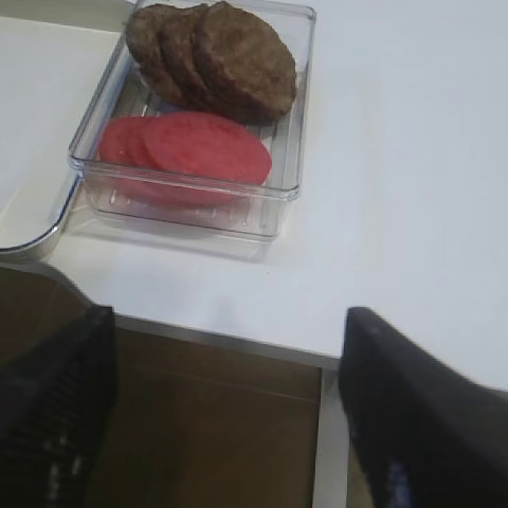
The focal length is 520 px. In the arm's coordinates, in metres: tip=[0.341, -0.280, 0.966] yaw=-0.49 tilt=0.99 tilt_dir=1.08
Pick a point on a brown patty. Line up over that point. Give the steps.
Brown patty: at (245, 62)
Going straight down, the gripper lands at: (225, 474)
Error right in the image ≈ 0.011 m
Error up in the image ≈ 0.261 m
Image right, in the arm's axes = (cos(yaw), sin(yaw)) = (cos(-0.49), sin(-0.49)) = (0.882, -0.471)
Image up, in the arm's axes = (-sin(yaw), cos(yaw)) = (0.471, 0.882)
Move = error right × image right + error up × image up = 0.011 × (0.882, -0.471) + 0.261 × (0.471, 0.882) = (0.133, 0.225) m
Target = tip + move = (0.341, -0.280) + (0.133, 0.225) = (0.474, -0.055) m
Length of the move = √(0.133² + 0.225²) = 0.261 m
Already lined up (within 0.02 m)? 0.261 ≥ 0.02, so no
